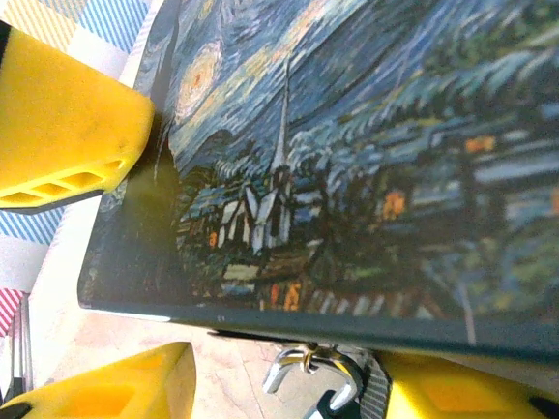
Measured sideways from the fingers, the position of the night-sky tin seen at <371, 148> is 1.1 centimeters to the right.
